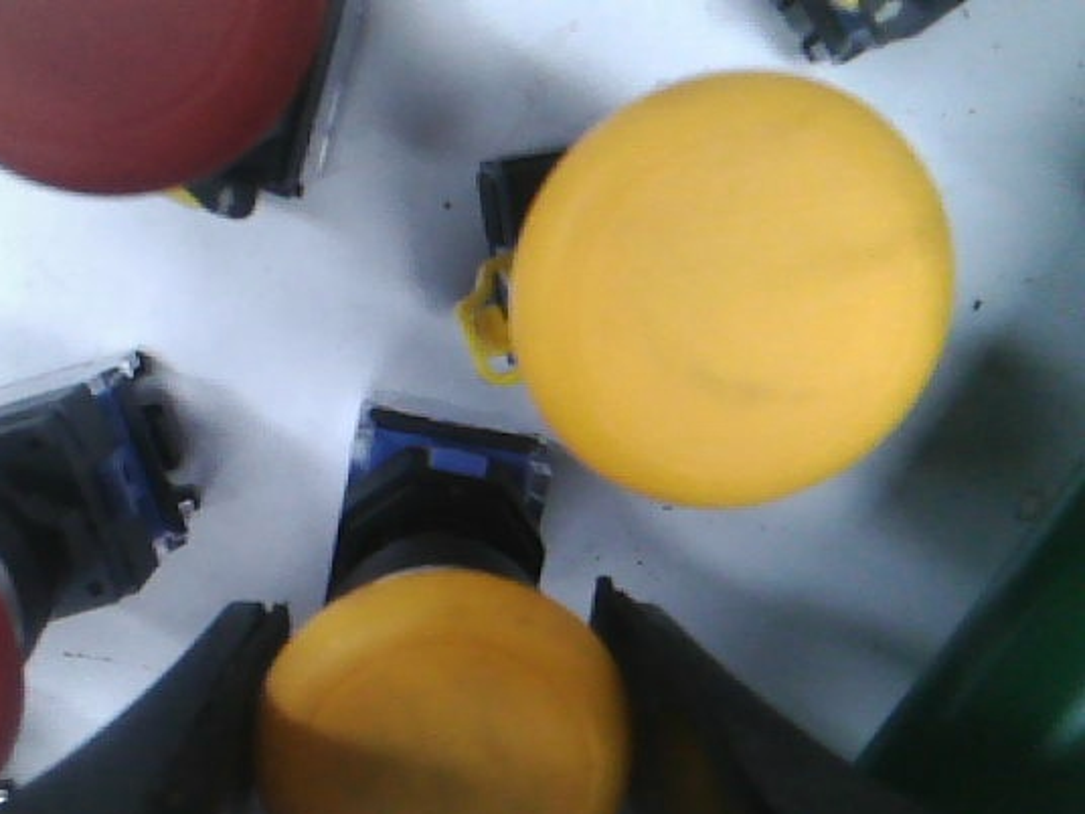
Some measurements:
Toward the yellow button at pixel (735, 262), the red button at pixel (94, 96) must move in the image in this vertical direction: down.
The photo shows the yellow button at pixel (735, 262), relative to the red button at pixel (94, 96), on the right.
